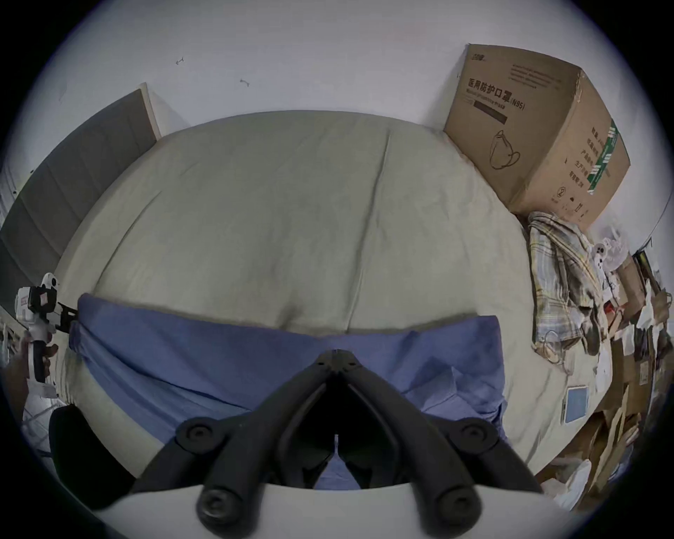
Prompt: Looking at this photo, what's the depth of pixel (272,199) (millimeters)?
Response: Its depth is about 317 millimeters.

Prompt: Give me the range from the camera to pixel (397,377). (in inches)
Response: Its depth is about 6.9 inches.

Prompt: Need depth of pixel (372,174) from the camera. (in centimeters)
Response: Roughly 38.1 centimeters from the viewpoint.

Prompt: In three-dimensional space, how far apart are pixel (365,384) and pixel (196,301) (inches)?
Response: Looks like 9.3 inches.

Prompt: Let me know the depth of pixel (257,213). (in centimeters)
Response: 29.6 centimeters or so.

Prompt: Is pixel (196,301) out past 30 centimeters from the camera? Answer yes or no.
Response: No.

